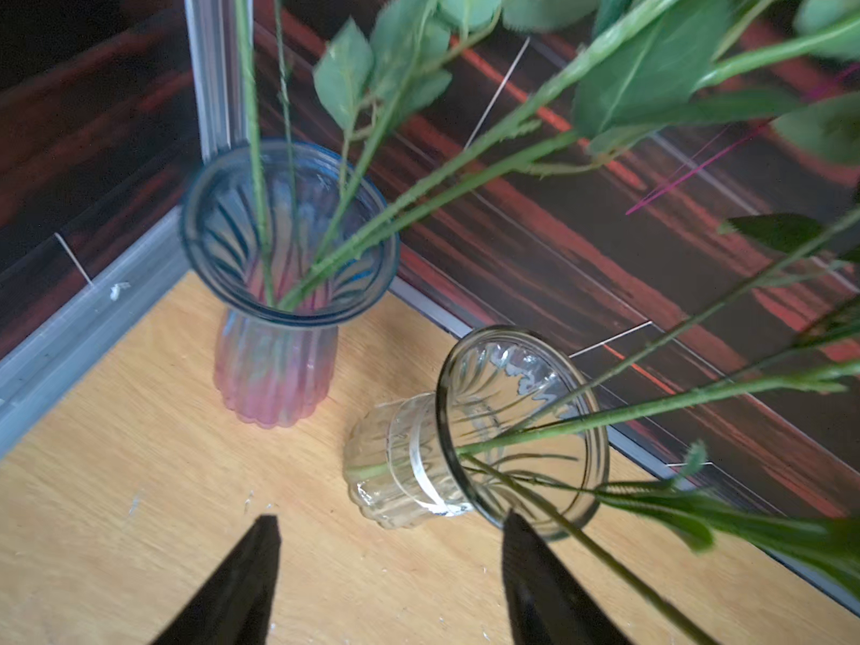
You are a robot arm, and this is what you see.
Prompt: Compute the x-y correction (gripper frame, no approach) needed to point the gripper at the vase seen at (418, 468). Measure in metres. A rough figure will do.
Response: right by 0.02 m, then down by 0.08 m

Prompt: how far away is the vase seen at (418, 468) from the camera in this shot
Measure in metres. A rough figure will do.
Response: approximately 0.22 m

